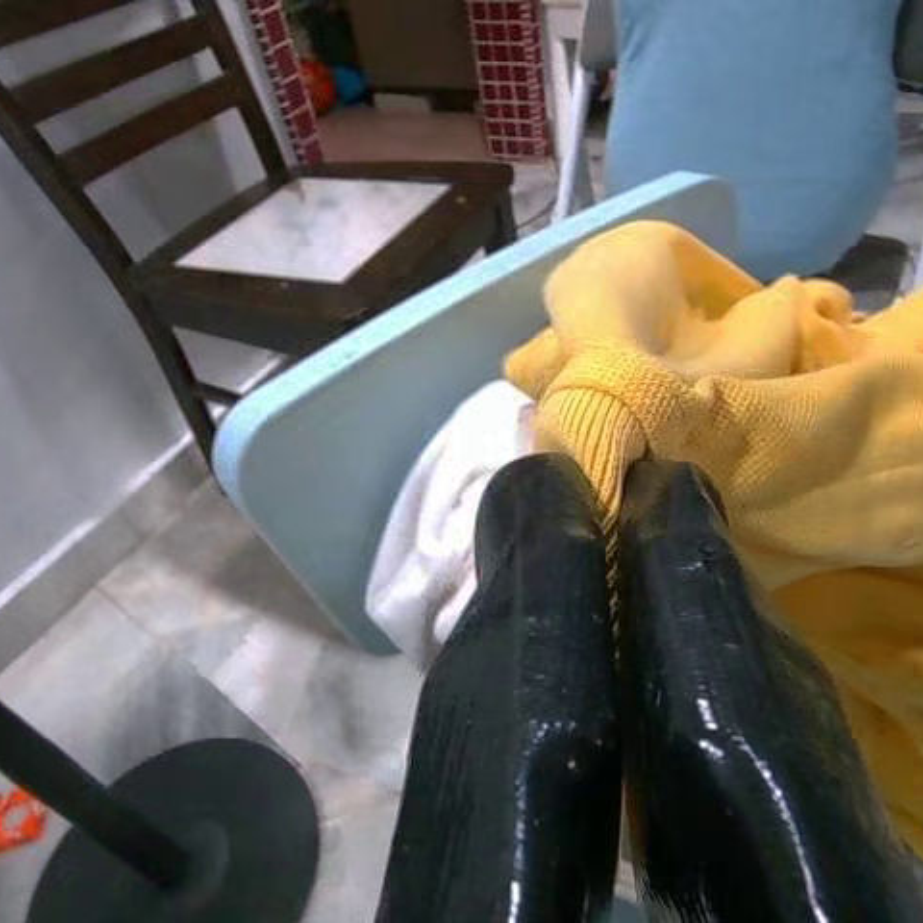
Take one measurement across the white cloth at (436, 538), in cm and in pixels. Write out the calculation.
Physical size ≈ 14.4 cm
Endpoints: (396, 641), (500, 380)
Size in the image = √((500 - 396)² + (641 - 380)²) = 281 px
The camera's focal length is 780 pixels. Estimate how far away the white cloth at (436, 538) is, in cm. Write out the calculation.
Depth = focal length · physical size / size in the image = 780 · 14.4 / 281 = 40.0 cm
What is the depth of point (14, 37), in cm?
86.6
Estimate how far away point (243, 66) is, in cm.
110.4
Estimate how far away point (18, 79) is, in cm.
91.5
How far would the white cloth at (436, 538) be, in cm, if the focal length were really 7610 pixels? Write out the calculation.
Depth = focal length · physical size / size in the image = 7610 · 14.4 / 281 = 390.0 cm
